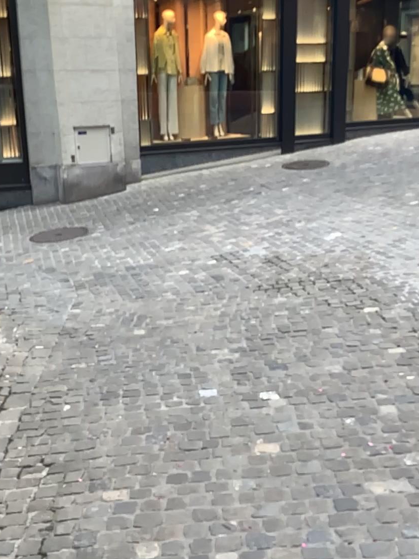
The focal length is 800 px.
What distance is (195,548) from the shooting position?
8.93 ft

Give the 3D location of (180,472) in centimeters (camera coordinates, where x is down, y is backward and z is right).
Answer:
(80, -329, -12)

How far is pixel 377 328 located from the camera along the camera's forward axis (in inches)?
191

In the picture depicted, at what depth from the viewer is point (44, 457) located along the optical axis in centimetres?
353

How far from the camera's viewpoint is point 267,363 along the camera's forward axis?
4476mm

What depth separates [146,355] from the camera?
4.73m

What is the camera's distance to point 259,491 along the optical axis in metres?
3.08

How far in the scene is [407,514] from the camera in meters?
2.83

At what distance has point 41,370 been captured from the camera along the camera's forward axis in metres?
4.59

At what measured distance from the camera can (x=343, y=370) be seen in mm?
4268
